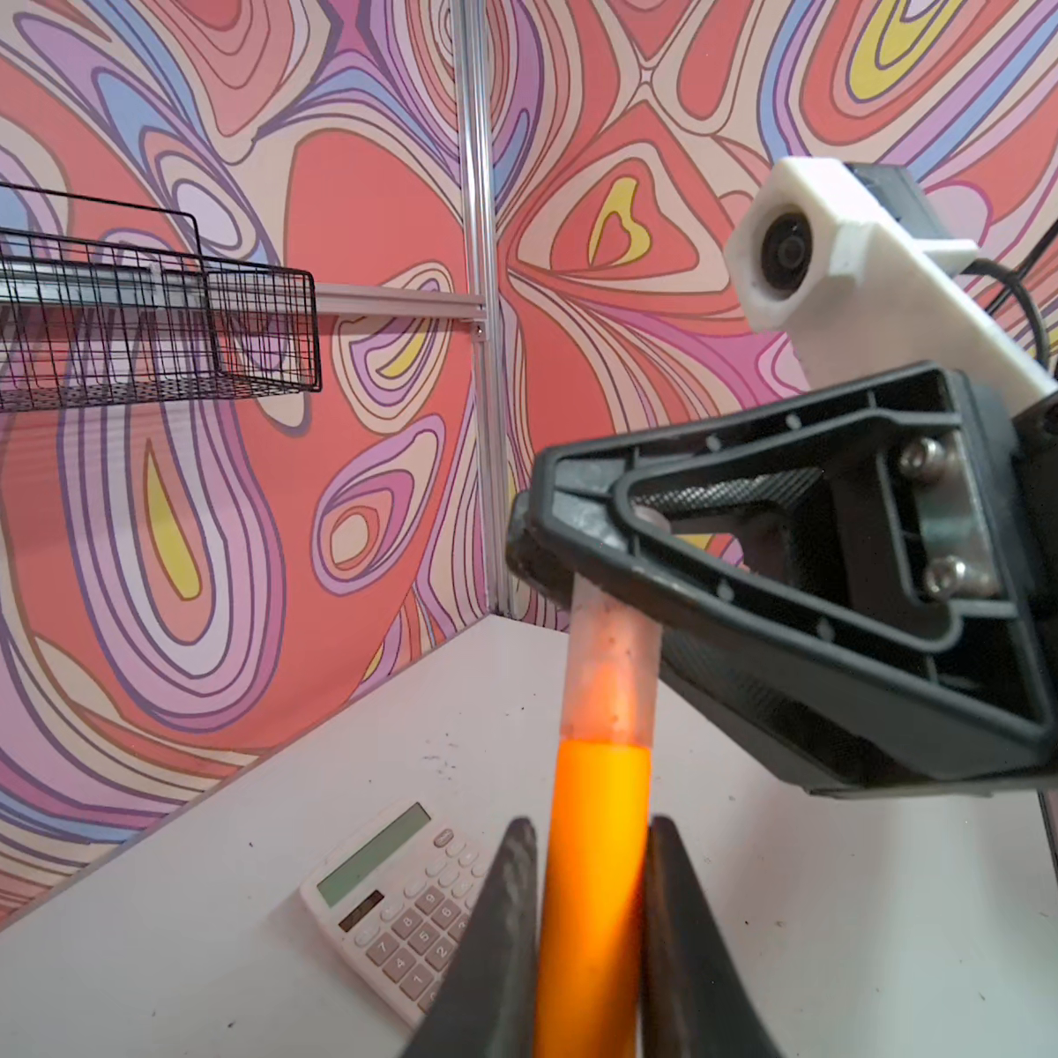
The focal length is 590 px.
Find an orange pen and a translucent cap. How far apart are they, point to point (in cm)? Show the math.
Orange pen: pixel (593, 880), depth ≈ 7.8 cm
Translucent cap: pixel (613, 659), depth ≈ 9.1 cm
Gap in the image plane ≈ 2.4 cm
Depth gap = 9.1 − 7.8 = 1.3 cm
Straight-line distance = √(gap in the image plane² + depth gap²) = √(2.4² + 1.3²) = 2.7 cm
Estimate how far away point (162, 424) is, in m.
0.558
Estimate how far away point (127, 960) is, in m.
0.425
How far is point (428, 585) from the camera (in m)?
0.869
